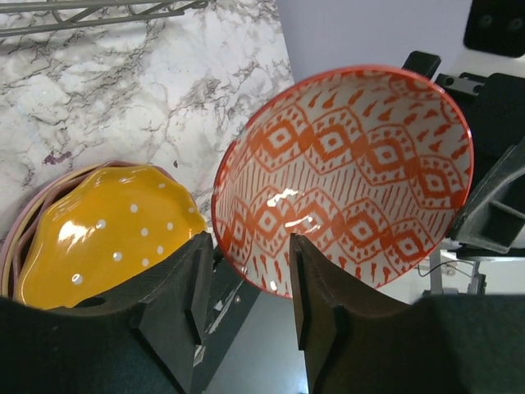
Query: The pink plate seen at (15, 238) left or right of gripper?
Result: left
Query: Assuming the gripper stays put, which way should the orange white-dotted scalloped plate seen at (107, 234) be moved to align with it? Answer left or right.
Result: right
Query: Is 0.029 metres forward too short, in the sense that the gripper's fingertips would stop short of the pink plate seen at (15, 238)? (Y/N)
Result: Y
